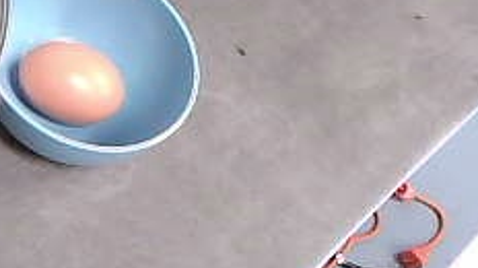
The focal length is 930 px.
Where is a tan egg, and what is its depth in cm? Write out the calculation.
Location: (71, 81)
Edges: (21, 57), (120, 107)
Size in the image = sqrt((120 - 21)^2 + (107 - 57)^2) = 111 px
Real size ≈ 6.1 cm
Distance from the camera = focal length * real size / size in the image = 930 * 6.1 / 111 = 51.1 cm
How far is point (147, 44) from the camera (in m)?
0.528
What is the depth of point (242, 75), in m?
0.583
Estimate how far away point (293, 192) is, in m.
0.555
